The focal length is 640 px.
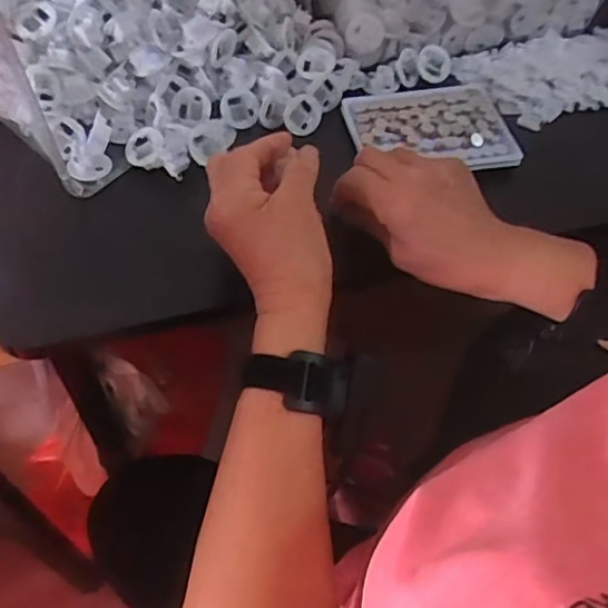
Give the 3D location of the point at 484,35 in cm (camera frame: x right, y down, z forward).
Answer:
(17.8, -26.5, 63.0)

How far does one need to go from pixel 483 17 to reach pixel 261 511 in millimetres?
517

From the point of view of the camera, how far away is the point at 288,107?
20.96 inches

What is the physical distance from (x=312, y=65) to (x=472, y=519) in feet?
1.358

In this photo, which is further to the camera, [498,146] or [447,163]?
[498,146]

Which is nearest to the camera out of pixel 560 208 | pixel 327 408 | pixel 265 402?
pixel 265 402

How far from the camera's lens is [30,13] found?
49.8 centimetres

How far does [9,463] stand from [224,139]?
2.766 ft

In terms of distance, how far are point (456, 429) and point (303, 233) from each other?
0.518 metres

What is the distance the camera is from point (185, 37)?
20.50 inches

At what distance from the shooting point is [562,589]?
0.196 m

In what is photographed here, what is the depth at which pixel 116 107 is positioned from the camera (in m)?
0.511

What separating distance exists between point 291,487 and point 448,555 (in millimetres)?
119

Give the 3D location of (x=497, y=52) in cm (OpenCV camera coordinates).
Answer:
(19.2, -24.9, 63.4)

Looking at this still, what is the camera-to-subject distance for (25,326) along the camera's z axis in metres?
0.422

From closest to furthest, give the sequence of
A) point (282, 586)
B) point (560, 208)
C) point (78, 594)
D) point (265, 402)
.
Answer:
1. point (282, 586)
2. point (265, 402)
3. point (560, 208)
4. point (78, 594)

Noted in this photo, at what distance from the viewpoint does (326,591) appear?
34.0cm

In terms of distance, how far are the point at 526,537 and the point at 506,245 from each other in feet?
0.765

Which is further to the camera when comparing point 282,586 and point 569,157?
point 569,157

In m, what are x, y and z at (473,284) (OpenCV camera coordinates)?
(0.115, -0.013, 0.432)

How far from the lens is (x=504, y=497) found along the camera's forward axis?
0.282m

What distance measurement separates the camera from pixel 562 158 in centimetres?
58.4

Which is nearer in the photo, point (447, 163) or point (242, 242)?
point (242, 242)
